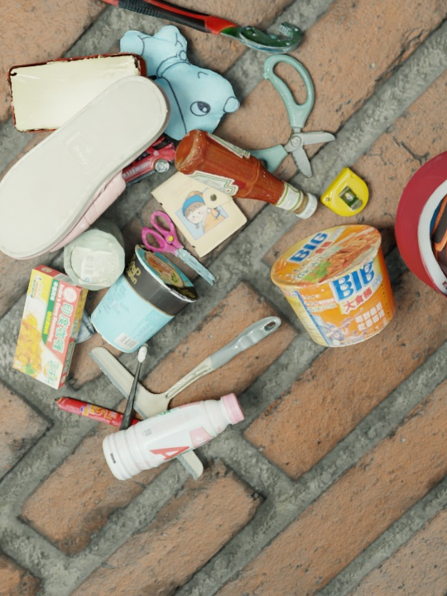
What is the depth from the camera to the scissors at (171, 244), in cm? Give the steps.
Edges: (155, 211), (211, 285)
Physical size across the line of sight ≈ 12.7 cm
Size in the image = √((211 − 155)² + (285 − 211)²) = 93 px
Focal length ≈ 760 px
Distance from the camera = focal length × physical size / size in the image = 760 × 12.7 / 93 = 103.8 cm
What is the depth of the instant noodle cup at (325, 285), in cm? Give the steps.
Edges: (270, 277), (389, 278)
Physical size across the line of sight ≈ 15.8 cm
Size in the image = √((389 − 270)² + (278 − 277)²) = 119 px
Distance from the camera = focal length × physical size / size in the image = 760 × 15.8 / 119 = 100.9 cm
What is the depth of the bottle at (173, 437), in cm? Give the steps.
Edges: (107, 462), (239, 404)
Physical size across the line of sight ≈ 20.0 cm
Size in the image = √((239 − 107)² + (462 − 404)²) = 144 px
Distance from the camera = focal length × physical size / size in the image = 760 × 20.0 / 144 = 105.6 cm
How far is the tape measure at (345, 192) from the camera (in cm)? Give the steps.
Edges: (361, 178), (334, 212)
Physical size across the line of sight ≈ 6.0 cm
Size in the image = √((361 − 334)² + (212 − 178)²) = 43 px
Distance from the camera = focal length × physical size / size in the image = 760 × 6.0 / 43 = 106.0 cm
